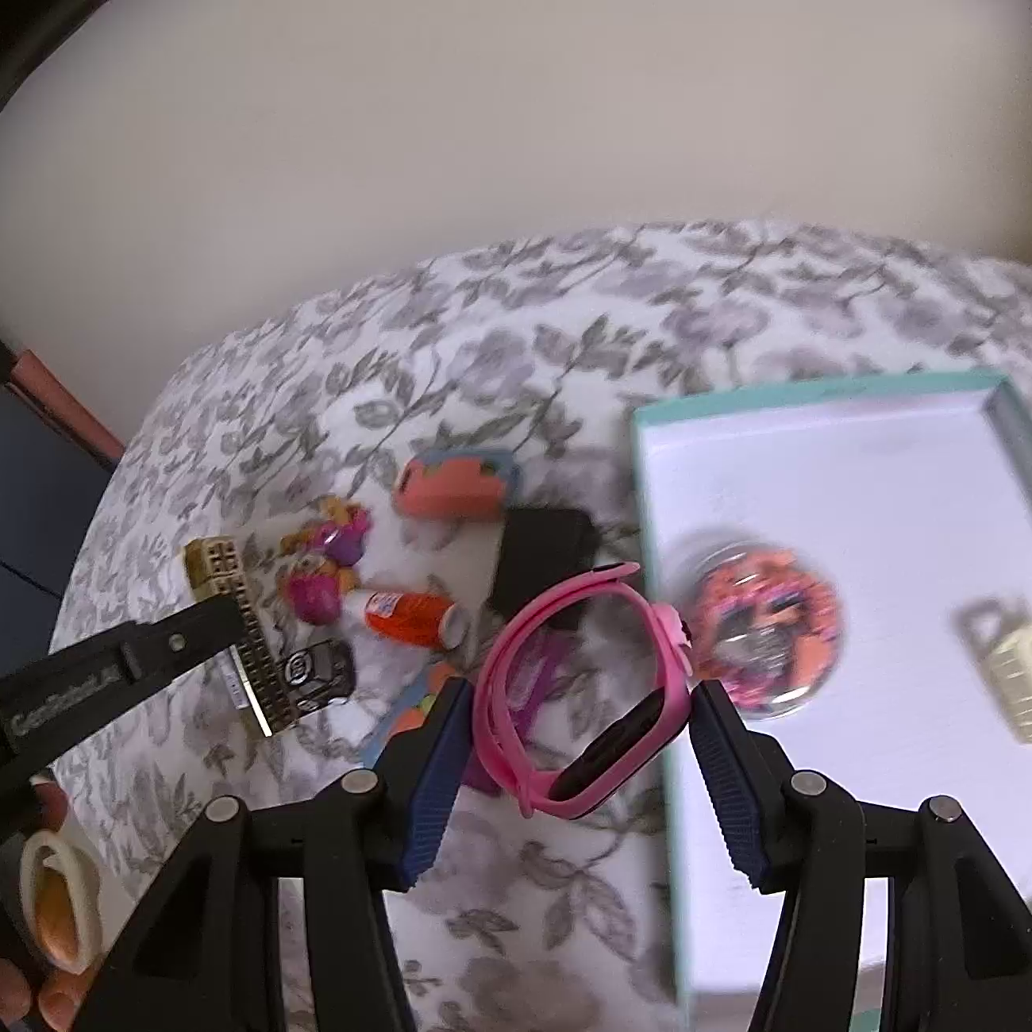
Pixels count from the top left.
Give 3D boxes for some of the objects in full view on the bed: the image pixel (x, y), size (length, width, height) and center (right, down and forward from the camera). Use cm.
- small orange bottle: [431, 621], [7.0, 2.5, 1.9], [-6.0, 5.2, 24.8] cm
- pink and purple figurine: [315, 587], [7.5, 5.5, 3.6], [-11.1, 2.4, 27.7] cm

